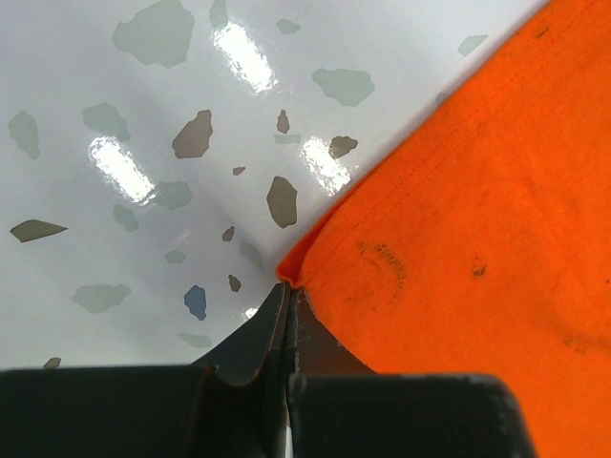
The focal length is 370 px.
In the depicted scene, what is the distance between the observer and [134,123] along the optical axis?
13.6 centimetres

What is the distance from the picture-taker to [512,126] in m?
0.161

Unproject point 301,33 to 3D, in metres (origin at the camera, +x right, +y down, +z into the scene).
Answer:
(-0.004, -0.075, 0.139)

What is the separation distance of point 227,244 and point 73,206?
59 millimetres

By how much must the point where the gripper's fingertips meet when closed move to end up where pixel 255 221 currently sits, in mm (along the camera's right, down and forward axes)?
(-15, -29, 5)

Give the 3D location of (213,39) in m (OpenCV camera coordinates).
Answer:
(-0.036, -0.070, 0.134)

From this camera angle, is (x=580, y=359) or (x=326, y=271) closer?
(x=326, y=271)

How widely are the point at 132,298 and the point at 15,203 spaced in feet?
0.178

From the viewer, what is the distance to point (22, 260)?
14.1cm

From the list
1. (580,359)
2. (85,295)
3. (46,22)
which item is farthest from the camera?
(580,359)

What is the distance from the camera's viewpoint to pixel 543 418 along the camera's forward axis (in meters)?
0.211

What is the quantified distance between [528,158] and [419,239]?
0.061m

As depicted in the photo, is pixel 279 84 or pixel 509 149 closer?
pixel 279 84

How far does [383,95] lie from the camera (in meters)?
0.150

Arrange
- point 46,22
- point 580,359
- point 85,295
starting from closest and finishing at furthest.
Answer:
point 46,22 → point 85,295 → point 580,359

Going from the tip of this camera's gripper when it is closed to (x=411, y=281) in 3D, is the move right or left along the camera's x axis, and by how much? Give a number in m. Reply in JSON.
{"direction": "right", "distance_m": 0.054}

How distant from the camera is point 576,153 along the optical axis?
0.555ft

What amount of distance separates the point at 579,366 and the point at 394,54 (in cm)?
19.4

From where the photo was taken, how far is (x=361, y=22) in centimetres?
14.2

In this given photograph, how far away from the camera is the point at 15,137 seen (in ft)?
0.427

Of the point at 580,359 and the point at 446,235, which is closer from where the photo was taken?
the point at 446,235

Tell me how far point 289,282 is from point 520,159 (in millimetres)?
116

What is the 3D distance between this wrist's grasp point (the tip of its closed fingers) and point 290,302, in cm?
2.5

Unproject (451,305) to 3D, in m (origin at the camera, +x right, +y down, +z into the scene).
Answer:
(0.066, 0.035, 0.176)

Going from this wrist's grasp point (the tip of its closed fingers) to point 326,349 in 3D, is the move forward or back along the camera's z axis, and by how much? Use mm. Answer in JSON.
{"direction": "back", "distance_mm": 64}

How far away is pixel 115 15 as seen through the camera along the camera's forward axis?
0.127 metres

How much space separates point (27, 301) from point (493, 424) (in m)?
0.171
